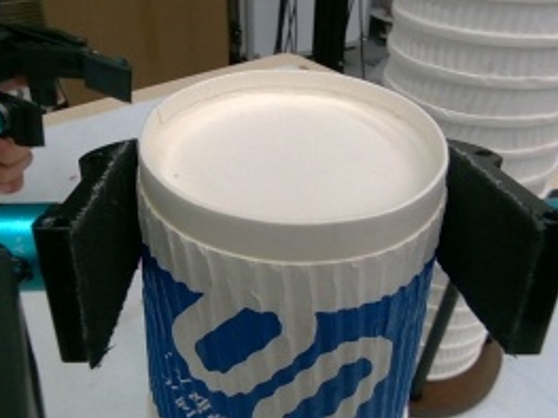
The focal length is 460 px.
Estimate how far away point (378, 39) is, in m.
2.875
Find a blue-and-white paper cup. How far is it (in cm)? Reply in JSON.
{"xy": [293, 158], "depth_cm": 8.7}
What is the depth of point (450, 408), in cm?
24.4
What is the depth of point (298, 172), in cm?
8.3
